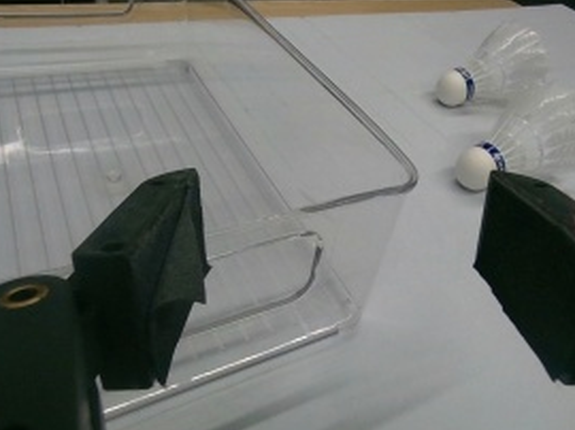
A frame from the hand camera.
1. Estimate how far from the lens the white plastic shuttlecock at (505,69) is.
34.5 cm.
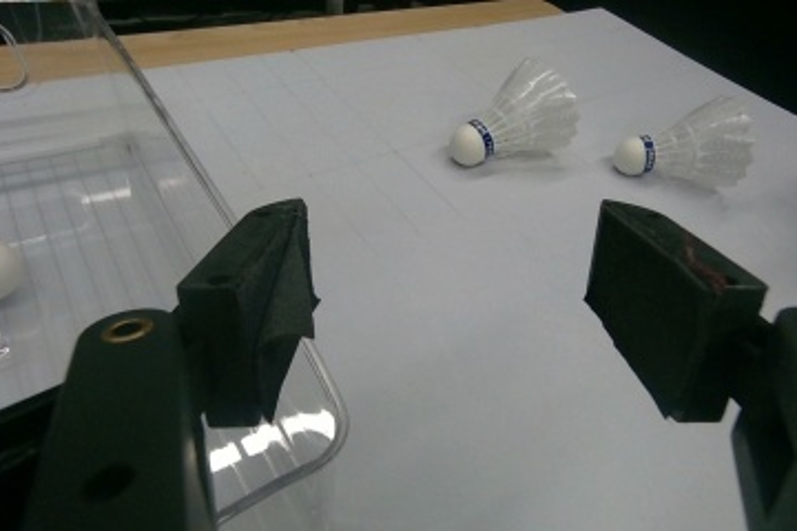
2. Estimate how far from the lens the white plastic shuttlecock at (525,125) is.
30.3 cm.
